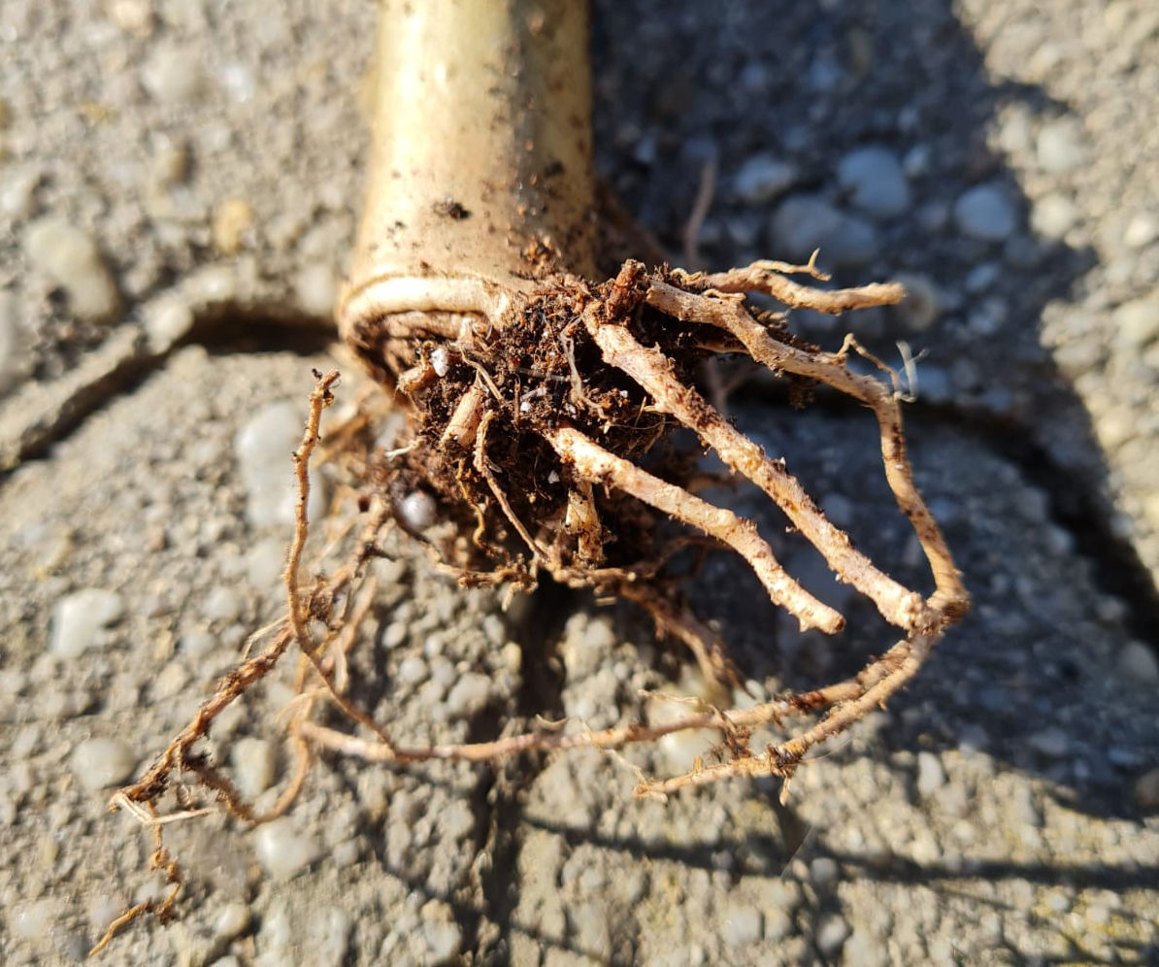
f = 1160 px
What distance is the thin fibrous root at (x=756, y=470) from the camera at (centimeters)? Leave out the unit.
12.3

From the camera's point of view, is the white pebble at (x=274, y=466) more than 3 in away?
Yes.

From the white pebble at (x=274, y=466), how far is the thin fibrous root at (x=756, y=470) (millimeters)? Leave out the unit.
69

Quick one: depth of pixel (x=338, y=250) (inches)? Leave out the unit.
6.7

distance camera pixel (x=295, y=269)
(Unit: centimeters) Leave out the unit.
17.1

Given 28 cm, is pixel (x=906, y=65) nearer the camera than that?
Yes.

